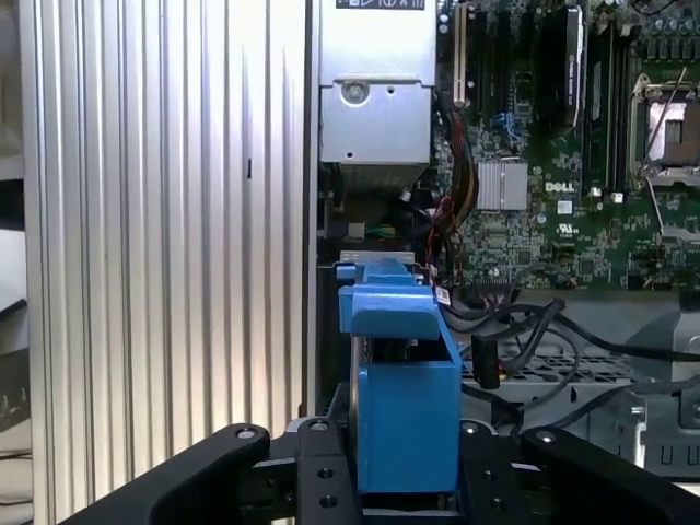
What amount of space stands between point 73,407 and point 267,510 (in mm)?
414

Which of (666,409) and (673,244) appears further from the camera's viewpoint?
(673,244)

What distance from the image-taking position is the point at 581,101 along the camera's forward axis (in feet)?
1.04

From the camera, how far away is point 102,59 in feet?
1.35

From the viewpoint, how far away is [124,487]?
8.5 centimetres

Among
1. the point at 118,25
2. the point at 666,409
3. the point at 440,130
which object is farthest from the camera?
the point at 118,25

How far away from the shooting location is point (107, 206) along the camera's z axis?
0.41m

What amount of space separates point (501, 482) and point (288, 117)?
1.270ft

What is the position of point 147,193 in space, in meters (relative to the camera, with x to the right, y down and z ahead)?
(-0.194, -0.072, 0.415)

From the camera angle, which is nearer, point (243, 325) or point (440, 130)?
point (440, 130)

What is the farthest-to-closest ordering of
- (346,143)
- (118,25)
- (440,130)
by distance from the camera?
(118,25) > (440,130) > (346,143)

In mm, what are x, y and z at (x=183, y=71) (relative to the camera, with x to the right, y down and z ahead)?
(-159, -188, 411)

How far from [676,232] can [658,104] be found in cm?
11.8

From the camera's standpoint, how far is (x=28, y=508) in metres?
0.59

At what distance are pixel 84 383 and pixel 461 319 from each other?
0.37 metres

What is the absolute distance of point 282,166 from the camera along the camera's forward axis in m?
0.41

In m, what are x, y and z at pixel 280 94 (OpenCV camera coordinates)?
(-0.066, -0.166, 0.414)

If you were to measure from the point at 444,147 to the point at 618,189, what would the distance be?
15.5cm

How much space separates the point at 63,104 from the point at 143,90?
7.9 cm

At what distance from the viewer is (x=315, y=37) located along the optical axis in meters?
0.24

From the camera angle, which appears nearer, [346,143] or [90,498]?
[346,143]

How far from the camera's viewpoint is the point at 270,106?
0.41 metres

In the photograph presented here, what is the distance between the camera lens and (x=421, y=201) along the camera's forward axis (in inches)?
15.02
